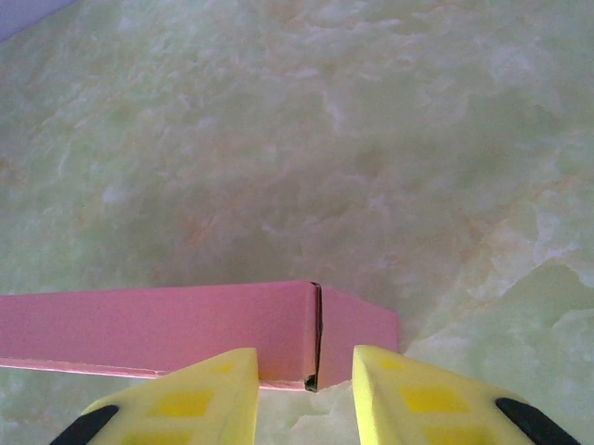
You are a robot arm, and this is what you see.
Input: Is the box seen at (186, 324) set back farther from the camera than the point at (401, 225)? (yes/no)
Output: No.
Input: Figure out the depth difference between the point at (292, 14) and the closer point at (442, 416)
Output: 0.253 metres.
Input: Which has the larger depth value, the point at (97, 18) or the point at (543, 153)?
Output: The point at (97, 18).
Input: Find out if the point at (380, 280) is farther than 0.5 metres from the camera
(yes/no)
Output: No.
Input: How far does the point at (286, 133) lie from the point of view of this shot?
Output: 0.281 metres.
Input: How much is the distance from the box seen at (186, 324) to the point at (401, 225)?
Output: 0.154 metres.
